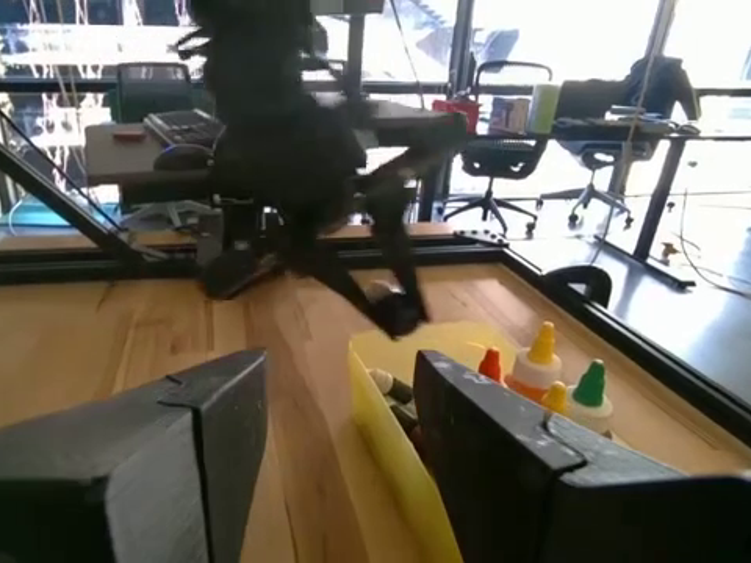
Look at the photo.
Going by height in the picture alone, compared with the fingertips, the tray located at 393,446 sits lower.
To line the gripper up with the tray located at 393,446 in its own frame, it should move 48 mm to the right and 155 mm down.
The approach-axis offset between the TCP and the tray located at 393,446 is 169 mm.
